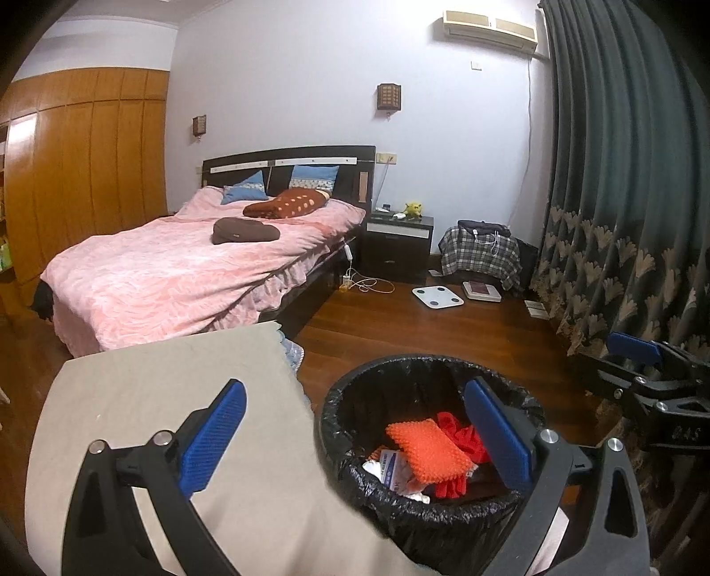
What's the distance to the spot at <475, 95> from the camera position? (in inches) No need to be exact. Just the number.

61

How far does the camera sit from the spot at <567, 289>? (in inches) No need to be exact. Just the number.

51

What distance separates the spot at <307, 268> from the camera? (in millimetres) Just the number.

1387

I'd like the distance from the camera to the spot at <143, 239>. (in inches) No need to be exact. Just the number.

48

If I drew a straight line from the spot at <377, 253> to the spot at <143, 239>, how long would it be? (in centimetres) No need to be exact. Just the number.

161

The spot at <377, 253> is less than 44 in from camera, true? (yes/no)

No

